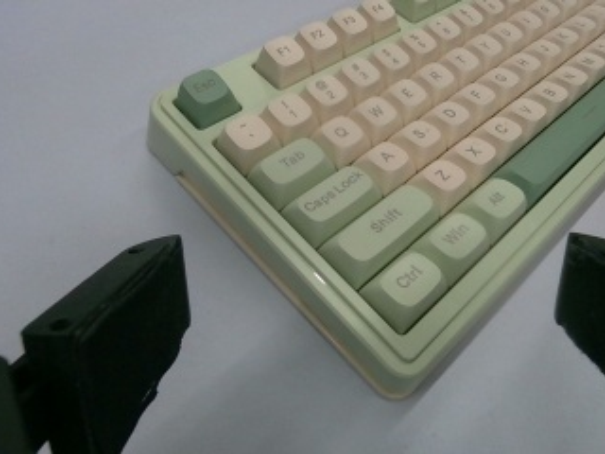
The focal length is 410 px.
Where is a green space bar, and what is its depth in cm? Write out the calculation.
Location: (566, 139)
Edges: (565, 114), (595, 143)
Span in pixels = √((595 - 565)² + (143 - 114)²) = 42 px
Real span ≈ 1.7 cm
Depth = focal length · real span / span in pixels = 410 · 1.7 / 42 = 16.6 cm
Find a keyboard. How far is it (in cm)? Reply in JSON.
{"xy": [394, 148], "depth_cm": 15.1}
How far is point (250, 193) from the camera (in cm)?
14.0
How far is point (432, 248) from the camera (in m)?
0.129
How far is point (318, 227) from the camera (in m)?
0.131
